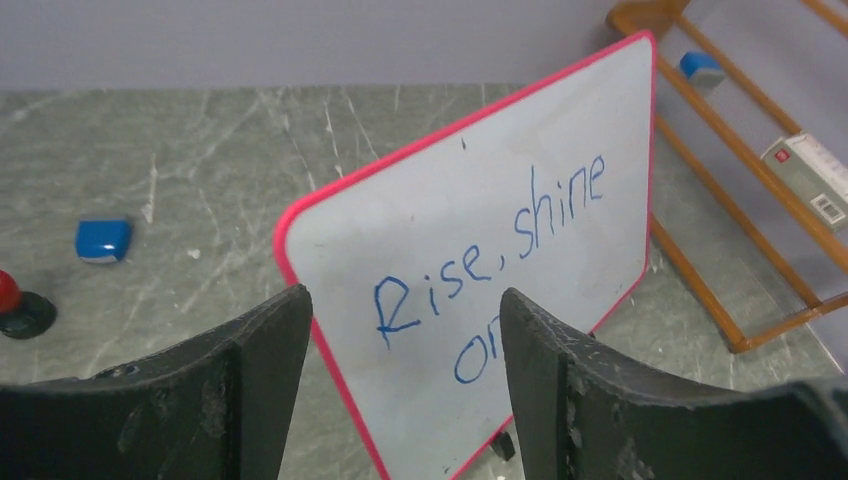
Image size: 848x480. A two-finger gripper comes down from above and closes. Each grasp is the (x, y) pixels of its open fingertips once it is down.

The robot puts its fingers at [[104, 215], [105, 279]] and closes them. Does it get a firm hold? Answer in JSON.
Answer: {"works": true}

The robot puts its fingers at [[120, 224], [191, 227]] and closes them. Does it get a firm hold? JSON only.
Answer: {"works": false, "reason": "finger_hits_object"}

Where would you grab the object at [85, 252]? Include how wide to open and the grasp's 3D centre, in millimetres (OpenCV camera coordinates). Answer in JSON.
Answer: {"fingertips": [[69, 248], [140, 243]], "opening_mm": 65, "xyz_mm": [-334, 4, 451]}

